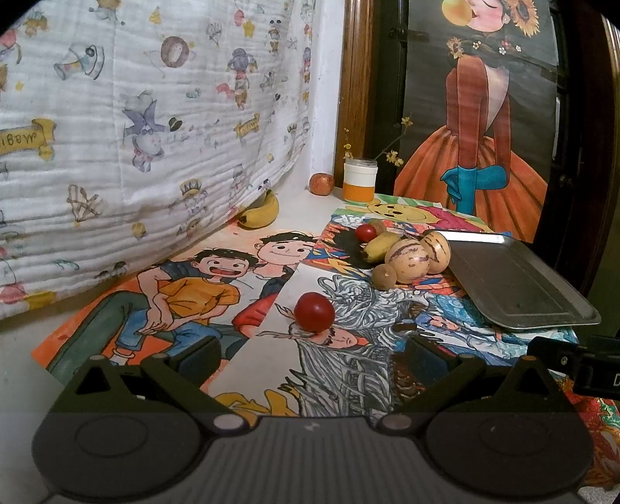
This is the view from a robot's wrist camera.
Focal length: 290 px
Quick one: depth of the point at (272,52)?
34.8 centimetres
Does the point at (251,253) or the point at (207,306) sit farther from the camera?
the point at (251,253)
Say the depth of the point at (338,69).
64.5 centimetres
